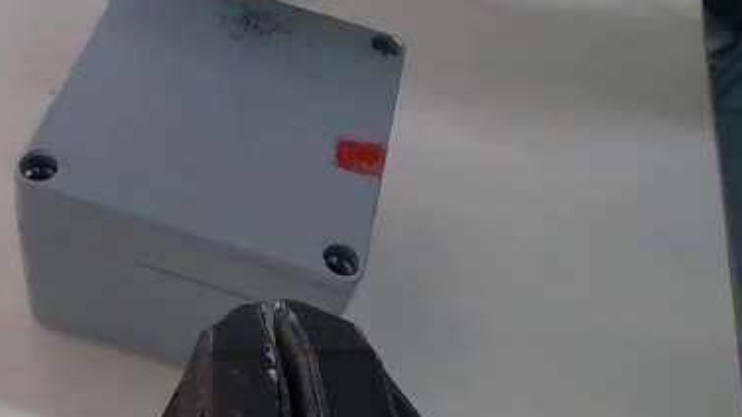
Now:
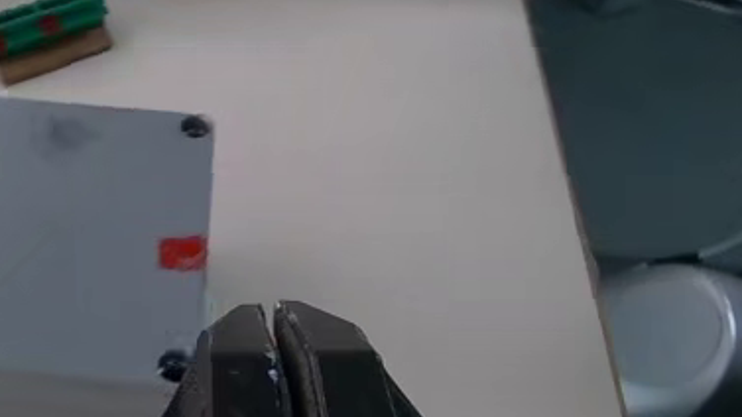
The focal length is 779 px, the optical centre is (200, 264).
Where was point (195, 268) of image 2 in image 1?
[372, 174]
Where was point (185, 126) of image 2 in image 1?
[376, 44]
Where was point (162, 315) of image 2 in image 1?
[332, 212]
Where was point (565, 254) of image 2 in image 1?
[710, 285]
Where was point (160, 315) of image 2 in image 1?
[330, 211]
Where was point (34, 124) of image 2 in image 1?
[226, 9]
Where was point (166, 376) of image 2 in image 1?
[331, 269]
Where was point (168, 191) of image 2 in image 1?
[352, 100]
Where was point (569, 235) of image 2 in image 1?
[717, 267]
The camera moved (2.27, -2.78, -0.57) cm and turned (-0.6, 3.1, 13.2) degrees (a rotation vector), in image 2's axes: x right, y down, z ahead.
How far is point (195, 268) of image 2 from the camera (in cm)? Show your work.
Match in image 1: (372, 174)
Lens distortion: small
Corrected for the turn = (372, 174) rotated by (0.6, -3.1, -13.2) degrees = (303, 135)
Disparity in y = 135 - 268 = -133 px
Pixels from centre = 135 - 264 = -129 px
Depth = (focal length * move down - pixels from centre * move ahead) / disparity = (779 * (-2.78) - (-129) * (-0.57)) / (-133) = (-2165.62 - 73.53) / (-133) = -2239.15 / (-133) = 16.8 cm
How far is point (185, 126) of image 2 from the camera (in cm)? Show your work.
Match in image 1: (376, 44)
Lens distortion: small
Corrected for the turn = (376, 44) rotated by (0.6, -3.1, -13.2) degrees = (278, 8)
Disparity in y = 8 - 126 = -118 px
Pixels from centre = 8 - 264 = -256 px
Depth = (focal length * move down - pixels from centre * move ahead) / disparity = (779 * (-2.78) - (-256) * (-0.57)) / (-118) = (-2165.62 - 145.92) / (-118) = -2311.54 / (-118) = 19.6 cm
